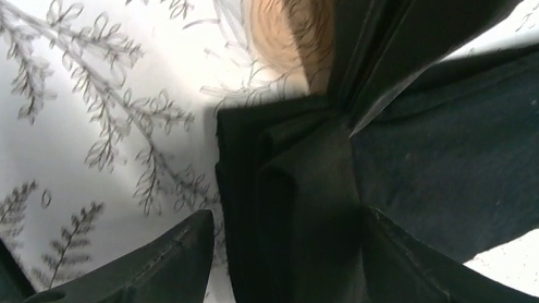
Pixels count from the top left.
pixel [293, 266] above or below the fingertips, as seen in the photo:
Below
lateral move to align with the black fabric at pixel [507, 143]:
Right: 0.097 m
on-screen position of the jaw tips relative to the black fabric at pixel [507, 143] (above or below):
Below
